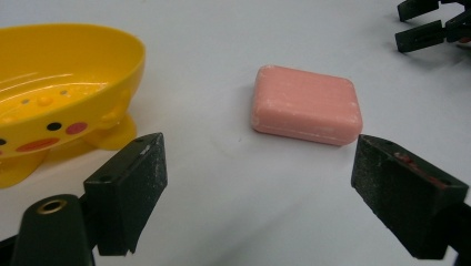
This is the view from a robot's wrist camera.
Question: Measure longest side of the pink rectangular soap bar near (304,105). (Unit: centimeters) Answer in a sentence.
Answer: The true length of the pink rectangular soap bar near (304,105), not its pixel size, is 7.6cm.

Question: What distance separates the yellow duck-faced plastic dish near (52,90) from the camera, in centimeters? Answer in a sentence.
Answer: The picture puts the yellow duck-faced plastic dish near (52,90) at a depth of 15.0cm.

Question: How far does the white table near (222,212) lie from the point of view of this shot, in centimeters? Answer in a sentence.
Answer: The scene depth at the white table near (222,212) is 14.6cm.

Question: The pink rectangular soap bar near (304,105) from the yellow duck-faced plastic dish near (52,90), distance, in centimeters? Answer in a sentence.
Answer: The vector from the pink rectangular soap bar near (304,105) to the yellow duck-faced plastic dish near (52,90) has a length of 16.4cm.

